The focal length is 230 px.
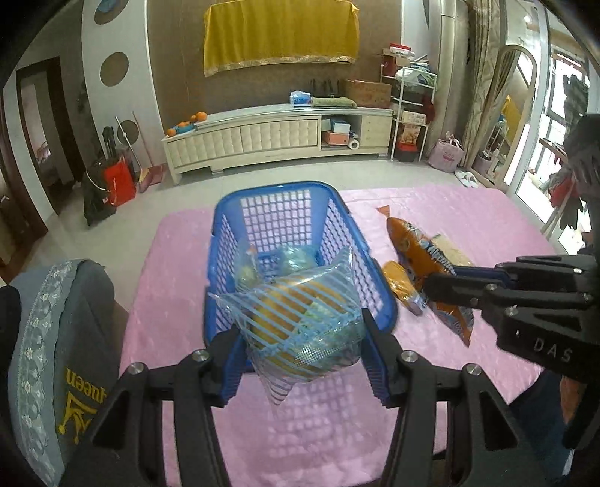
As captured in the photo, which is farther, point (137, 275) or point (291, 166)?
point (291, 166)

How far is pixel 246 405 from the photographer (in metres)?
0.23

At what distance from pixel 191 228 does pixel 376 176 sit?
1314 mm

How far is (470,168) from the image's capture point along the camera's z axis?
160.9 centimetres

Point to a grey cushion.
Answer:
[56,337]

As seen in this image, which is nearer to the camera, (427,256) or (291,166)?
(427,256)

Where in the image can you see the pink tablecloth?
(469, 210)

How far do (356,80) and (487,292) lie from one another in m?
1.76

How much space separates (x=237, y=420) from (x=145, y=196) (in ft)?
5.55

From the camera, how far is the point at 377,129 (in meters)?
1.48

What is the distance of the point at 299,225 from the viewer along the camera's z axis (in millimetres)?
378

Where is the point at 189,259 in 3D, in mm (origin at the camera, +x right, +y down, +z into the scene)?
(-216, 16, 398)

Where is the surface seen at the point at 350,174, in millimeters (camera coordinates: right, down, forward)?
(308, -509, 1457)

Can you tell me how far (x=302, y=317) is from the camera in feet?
0.31

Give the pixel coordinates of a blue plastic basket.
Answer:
(300, 210)

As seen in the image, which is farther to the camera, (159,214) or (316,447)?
(159,214)

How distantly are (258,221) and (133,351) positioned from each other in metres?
0.30

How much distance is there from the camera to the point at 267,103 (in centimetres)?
147.6

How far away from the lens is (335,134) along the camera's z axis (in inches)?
57.81

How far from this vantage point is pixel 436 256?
0.12m
